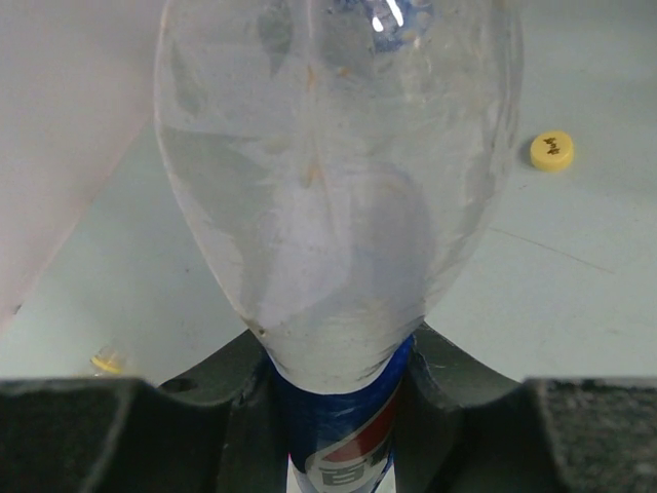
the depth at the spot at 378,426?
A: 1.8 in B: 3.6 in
B: 3.6 in

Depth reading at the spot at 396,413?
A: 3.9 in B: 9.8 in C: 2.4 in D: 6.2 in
A: 3.9 in

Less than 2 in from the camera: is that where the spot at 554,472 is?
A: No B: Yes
B: Yes

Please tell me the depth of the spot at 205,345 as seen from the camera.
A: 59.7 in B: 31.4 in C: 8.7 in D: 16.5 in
D: 16.5 in

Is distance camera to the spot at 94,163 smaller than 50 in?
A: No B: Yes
B: Yes

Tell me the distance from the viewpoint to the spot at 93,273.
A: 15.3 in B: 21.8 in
B: 21.8 in

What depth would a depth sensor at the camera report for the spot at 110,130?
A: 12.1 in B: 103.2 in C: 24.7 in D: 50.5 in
C: 24.7 in

